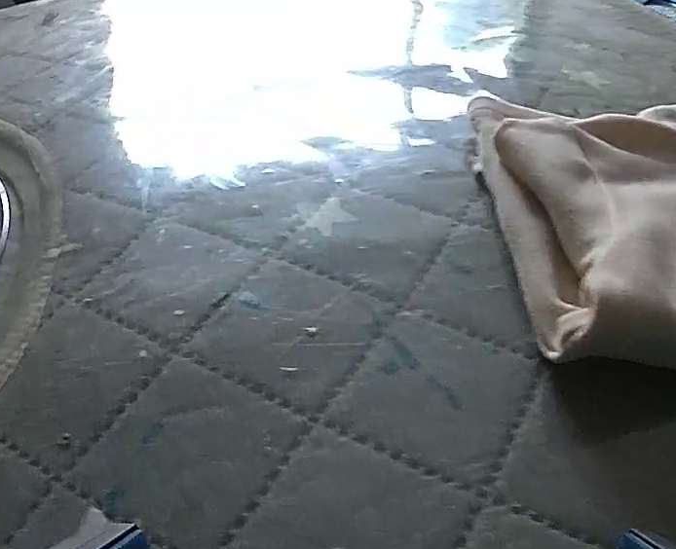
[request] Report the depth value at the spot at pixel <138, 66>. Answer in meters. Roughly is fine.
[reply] 0.41
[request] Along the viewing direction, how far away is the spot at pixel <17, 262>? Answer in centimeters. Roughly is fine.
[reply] 26
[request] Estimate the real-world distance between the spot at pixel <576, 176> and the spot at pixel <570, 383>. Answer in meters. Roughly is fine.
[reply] 0.09
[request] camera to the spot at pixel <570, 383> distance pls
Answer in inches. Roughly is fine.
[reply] 8
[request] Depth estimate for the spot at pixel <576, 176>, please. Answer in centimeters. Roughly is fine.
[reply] 26
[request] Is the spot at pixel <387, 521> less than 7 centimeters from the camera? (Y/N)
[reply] N.
